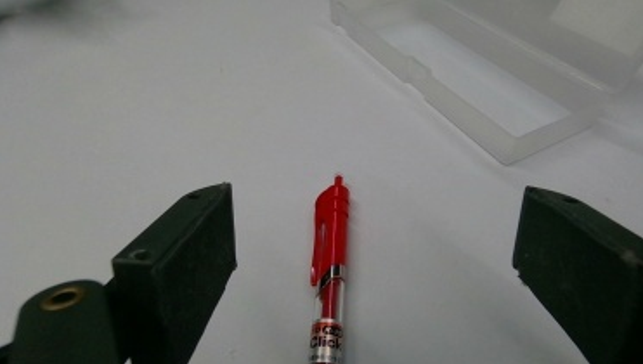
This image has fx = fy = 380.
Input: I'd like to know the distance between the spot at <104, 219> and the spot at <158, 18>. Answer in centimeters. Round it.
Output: roughly 24 cm
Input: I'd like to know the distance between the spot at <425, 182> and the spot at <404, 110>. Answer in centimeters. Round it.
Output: roughly 6 cm
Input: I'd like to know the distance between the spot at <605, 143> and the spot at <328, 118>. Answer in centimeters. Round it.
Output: roughly 16 cm
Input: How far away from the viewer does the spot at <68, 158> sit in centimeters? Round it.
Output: 23 cm or so.
